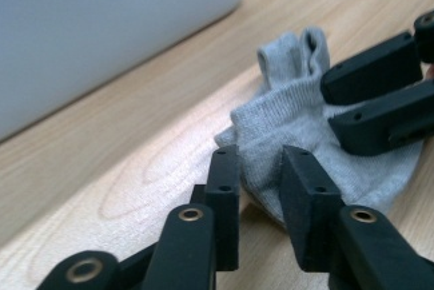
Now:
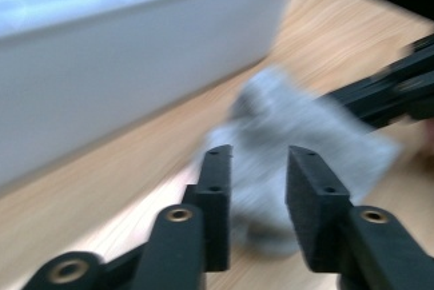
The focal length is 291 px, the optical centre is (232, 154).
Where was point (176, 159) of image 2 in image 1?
[107, 152]
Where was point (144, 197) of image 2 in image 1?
[58, 207]
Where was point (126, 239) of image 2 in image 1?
[25, 270]
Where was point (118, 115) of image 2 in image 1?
[20, 101]
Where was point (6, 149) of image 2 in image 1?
out of view
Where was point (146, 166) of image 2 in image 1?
[65, 165]
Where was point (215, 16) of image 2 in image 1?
out of view
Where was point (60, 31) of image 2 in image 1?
out of view
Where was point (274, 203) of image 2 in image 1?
hidden
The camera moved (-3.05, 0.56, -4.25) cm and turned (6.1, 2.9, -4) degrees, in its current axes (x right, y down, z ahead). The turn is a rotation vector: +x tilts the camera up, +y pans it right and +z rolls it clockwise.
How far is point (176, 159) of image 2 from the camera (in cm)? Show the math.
In image 1: (107, 152)
Lens distortion: small
Without the rotation = (107, 152) rotated by (-6.1, -2.9, 4) degrees = (88, 174)
Shift in x = 88 - 176 = -88 px
Pixels from centre = 88 - 232 = -144 px
Depth = (focal length · move right - pixels from centre · move ahead) / shift = (291 · (-3.05) - (-144) · (-4.25)) / (-88) = (-887.55 - 612) / (-88) = -1499.55 / (-88) = 17.0 cm
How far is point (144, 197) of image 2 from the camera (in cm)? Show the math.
In image 1: (58, 207)
Lens distortion: small
Without the rotation = (58, 207) rotated by (-6.1, -2.9, 4) degrees = (28, 228)
Shift in x = 28 - 144 = -116 px
Pixels from centre = 28 - 232 = -204 px
Depth = (focal length · move right - pixels from centre · move ahead) / shift = (291 · (-3.05) - (-204) · (-4.25)) / (-116) = (-887.55 - 867) / (-116) = -1754.55 / (-116) = 15.1 cm
